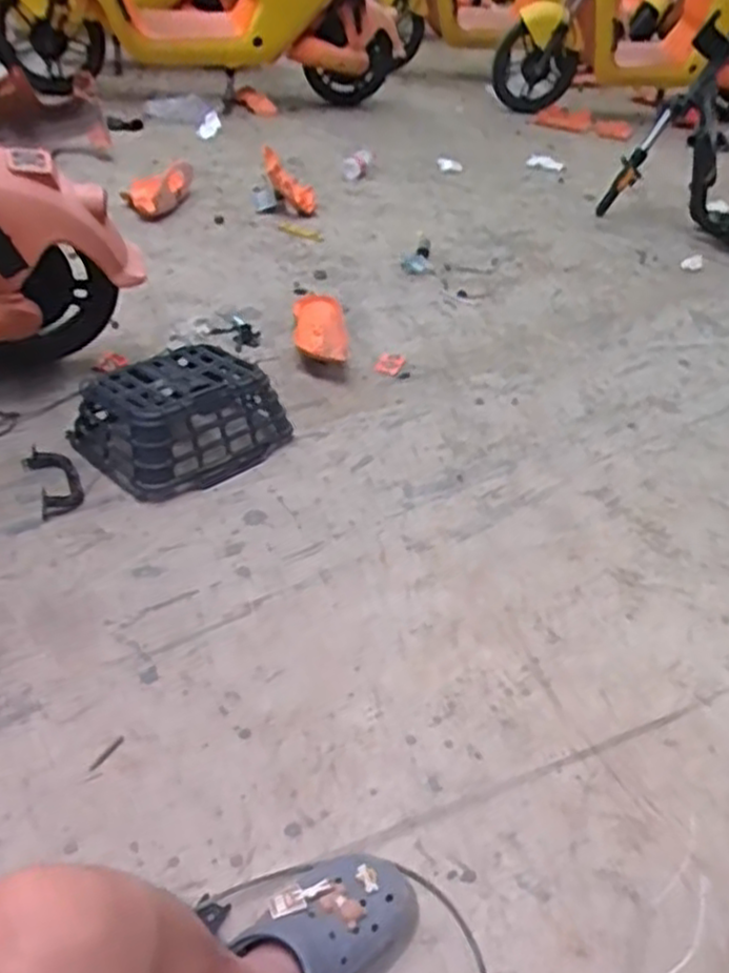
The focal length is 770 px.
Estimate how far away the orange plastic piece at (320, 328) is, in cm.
164.6
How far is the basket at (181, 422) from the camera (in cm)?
127.0
